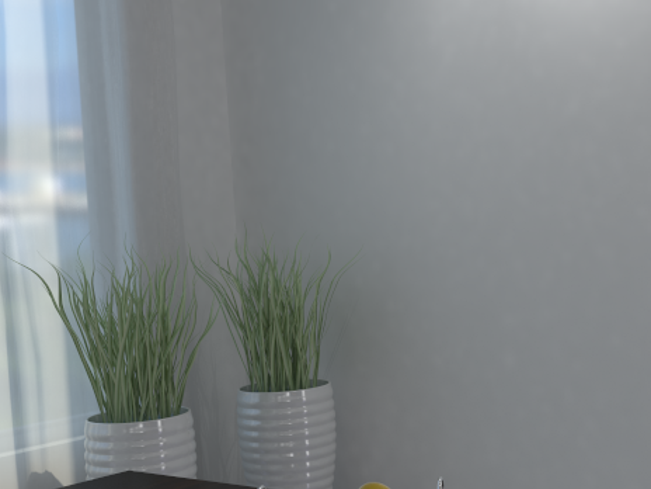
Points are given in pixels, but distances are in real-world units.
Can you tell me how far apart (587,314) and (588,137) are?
0.64 metres

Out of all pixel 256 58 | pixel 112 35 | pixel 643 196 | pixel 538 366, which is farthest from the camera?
pixel 256 58

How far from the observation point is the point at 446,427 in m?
4.93

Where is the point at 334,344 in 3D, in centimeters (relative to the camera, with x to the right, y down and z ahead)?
(4, 43, 533)

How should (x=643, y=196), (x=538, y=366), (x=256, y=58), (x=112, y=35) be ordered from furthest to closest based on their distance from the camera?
(x=256, y=58) → (x=112, y=35) → (x=538, y=366) → (x=643, y=196)

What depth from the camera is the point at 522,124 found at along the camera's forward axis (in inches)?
181

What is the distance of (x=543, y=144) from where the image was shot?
4.53 meters

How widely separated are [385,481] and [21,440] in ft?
4.81

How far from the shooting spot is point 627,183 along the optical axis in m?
4.30

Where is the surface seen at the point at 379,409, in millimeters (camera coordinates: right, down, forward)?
(226, 683, 5173)

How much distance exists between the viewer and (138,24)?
5.26m

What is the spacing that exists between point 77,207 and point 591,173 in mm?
2044

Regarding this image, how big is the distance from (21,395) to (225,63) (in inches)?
70.3

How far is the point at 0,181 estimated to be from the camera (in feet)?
15.6

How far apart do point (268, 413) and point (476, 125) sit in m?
1.38

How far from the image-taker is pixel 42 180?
487 cm

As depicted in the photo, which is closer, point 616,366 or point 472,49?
point 616,366

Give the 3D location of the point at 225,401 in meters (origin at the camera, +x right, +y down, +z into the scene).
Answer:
(-0.45, 0.70, 5.63)

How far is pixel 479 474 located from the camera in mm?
4835

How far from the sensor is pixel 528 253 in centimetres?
461

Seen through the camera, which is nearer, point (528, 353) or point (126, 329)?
point (126, 329)

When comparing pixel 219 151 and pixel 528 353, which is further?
pixel 219 151

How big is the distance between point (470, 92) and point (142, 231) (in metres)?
1.52
